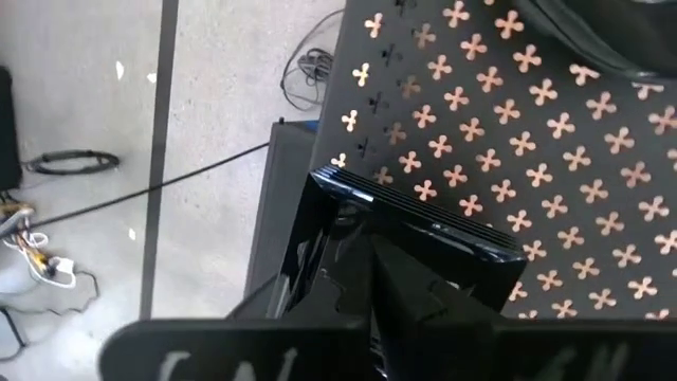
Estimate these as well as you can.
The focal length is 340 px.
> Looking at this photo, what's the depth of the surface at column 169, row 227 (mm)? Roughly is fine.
1462 mm
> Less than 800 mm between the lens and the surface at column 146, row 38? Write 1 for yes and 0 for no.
0
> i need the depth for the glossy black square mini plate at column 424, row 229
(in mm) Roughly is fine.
114 mm
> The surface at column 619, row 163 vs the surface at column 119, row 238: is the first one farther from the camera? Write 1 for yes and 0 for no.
0
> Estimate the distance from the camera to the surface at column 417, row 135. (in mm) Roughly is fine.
114 mm
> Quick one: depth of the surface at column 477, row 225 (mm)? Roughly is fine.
114 mm
